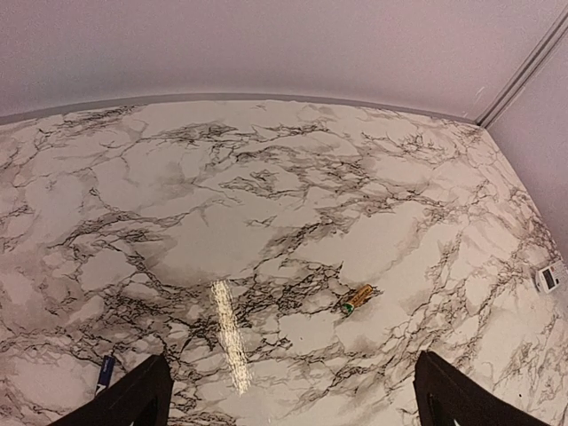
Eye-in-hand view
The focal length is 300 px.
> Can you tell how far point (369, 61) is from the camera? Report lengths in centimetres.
Around 47.2 cm.
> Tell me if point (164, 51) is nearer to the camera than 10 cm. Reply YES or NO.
NO.
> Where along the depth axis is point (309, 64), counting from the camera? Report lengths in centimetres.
45.1 cm from the camera.
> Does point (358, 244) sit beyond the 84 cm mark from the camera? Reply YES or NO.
NO.
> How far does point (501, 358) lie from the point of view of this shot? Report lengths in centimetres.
Approximately 31.5 cm.
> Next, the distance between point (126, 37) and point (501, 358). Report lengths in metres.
~0.678 m
